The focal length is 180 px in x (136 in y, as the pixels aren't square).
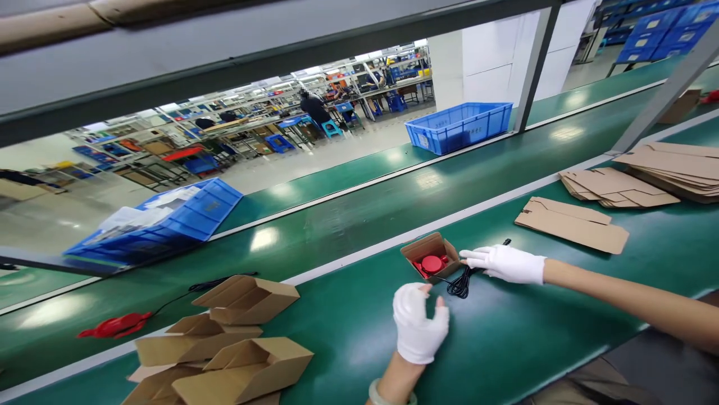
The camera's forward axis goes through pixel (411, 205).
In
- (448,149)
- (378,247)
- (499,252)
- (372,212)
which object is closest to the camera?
(499,252)

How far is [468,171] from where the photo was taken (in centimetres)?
81.4

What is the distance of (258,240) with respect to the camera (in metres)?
0.725

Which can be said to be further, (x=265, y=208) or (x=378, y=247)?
(x=265, y=208)

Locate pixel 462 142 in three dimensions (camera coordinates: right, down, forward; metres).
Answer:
(0.265, -0.433, 0.913)

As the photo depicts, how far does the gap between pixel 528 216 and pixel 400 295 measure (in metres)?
0.431

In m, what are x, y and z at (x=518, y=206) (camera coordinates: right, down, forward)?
(0.325, 0.006, 0.535)

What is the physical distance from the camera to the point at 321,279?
0.481 metres

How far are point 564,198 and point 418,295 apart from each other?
0.549 m

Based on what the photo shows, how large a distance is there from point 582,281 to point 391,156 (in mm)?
1164

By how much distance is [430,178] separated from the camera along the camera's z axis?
0.789 metres

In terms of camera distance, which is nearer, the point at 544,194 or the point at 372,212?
the point at 544,194

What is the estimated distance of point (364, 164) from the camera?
48.44 inches

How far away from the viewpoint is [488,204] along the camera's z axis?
56.4cm

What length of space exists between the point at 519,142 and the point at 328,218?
1.085 m

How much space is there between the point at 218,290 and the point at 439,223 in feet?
1.796

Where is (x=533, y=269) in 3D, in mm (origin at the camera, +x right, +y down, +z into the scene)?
(214, 150, 311)

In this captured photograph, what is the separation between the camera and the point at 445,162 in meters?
0.894

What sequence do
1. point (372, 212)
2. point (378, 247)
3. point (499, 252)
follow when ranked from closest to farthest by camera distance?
point (499, 252)
point (378, 247)
point (372, 212)

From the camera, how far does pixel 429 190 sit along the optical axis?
0.724 meters

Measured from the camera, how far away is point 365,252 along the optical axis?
1.736ft

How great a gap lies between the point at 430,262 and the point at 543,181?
0.536 metres

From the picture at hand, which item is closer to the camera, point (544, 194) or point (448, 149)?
point (544, 194)
